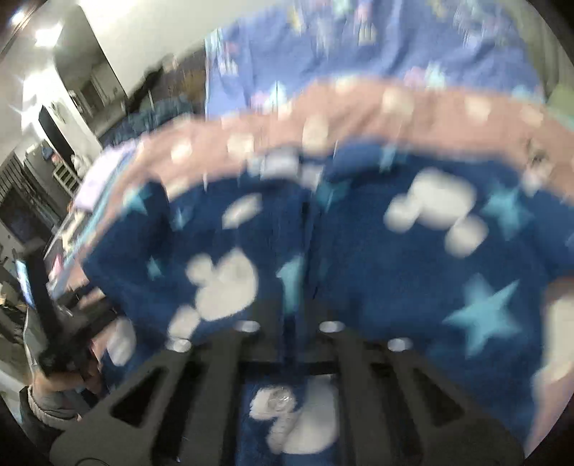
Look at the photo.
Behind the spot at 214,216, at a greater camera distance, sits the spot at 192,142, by 31 centimeters.
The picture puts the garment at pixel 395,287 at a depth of 13 centimeters.
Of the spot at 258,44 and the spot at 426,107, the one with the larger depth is the spot at 258,44.
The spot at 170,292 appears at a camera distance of 17 centimeters.
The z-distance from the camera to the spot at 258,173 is 25 centimeters.
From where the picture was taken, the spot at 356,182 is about 20 centimeters away.
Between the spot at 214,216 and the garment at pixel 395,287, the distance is 19 centimeters.
